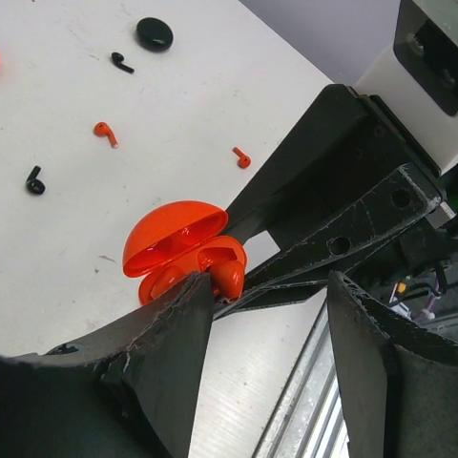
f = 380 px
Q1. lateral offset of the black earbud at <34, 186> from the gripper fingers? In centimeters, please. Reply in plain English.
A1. The side-to-side move that centers the gripper on the black earbud at <34, 186> is 23.4 cm to the left.

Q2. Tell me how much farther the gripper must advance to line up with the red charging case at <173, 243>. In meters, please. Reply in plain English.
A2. Looking down the gripper's axis, the fingertips are behind the red charging case at <173, 243> by 0.012 m.

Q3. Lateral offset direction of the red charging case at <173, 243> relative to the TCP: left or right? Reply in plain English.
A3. From the hand's current position, the red charging case at <173, 243> is to the left.

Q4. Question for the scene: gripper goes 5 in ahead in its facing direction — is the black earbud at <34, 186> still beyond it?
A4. Yes.

